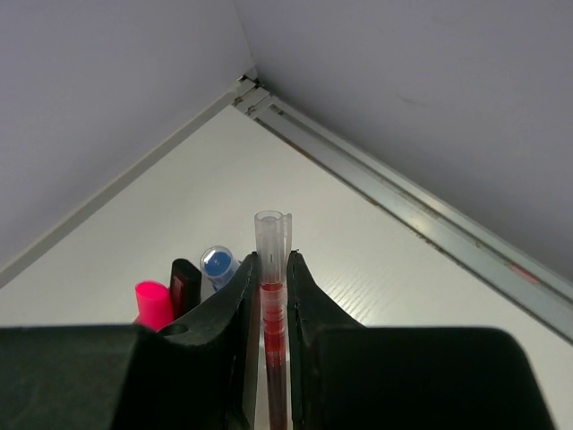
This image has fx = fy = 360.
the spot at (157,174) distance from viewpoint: 43.2 cm
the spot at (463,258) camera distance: 31.0 cm
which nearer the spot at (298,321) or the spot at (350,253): the spot at (298,321)
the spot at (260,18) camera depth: 40.6 cm
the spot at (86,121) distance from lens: 39.1 cm
